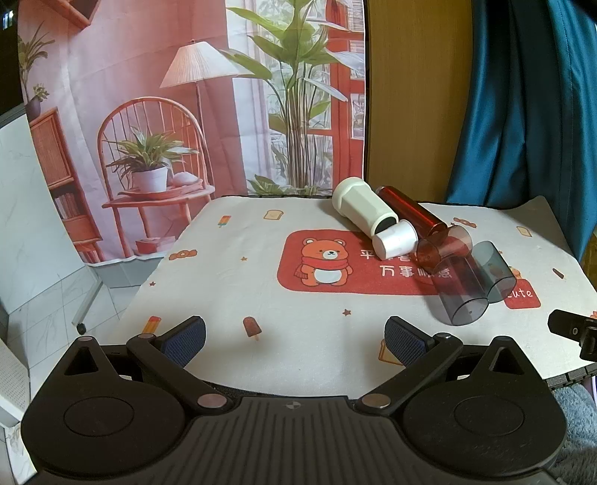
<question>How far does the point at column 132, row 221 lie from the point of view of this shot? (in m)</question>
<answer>0.921</answer>
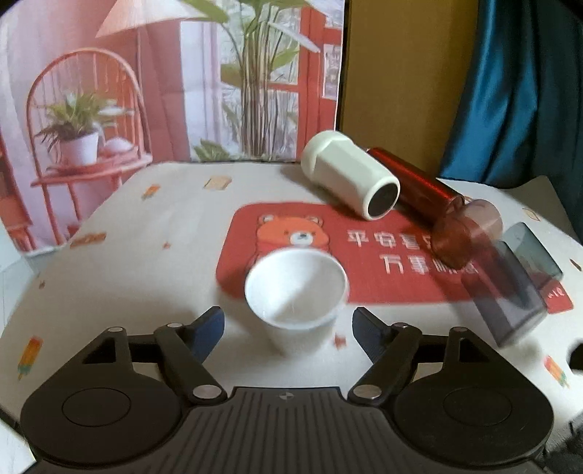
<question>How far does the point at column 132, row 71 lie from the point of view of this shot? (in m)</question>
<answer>0.471</answer>
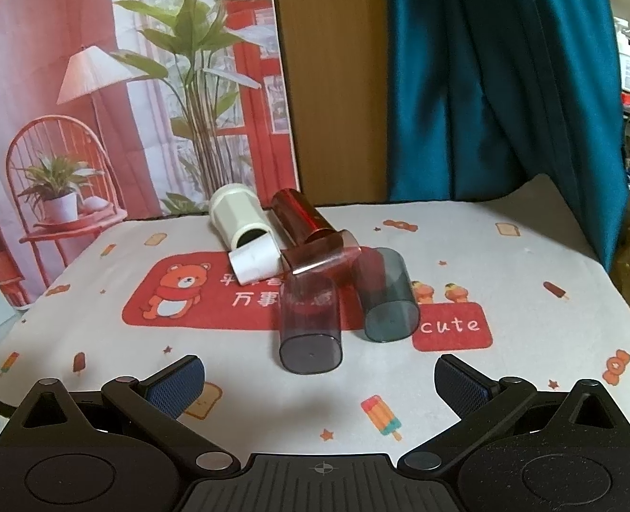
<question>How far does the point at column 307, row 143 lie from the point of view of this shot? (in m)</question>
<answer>0.811</answer>
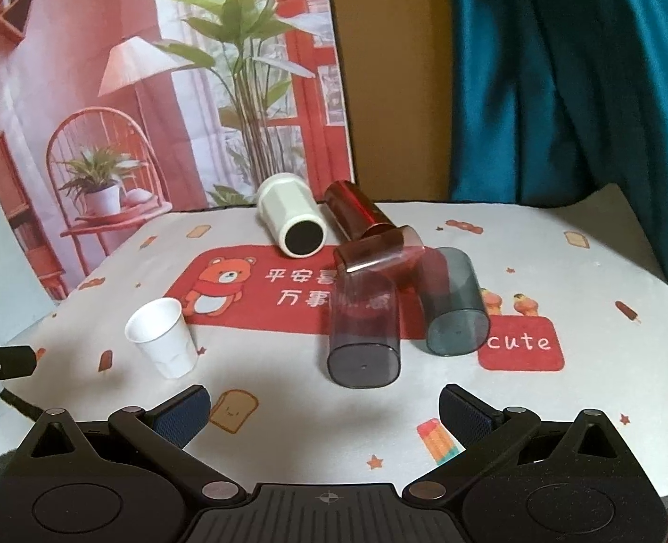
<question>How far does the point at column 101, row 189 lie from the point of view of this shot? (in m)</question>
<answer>0.837</answer>
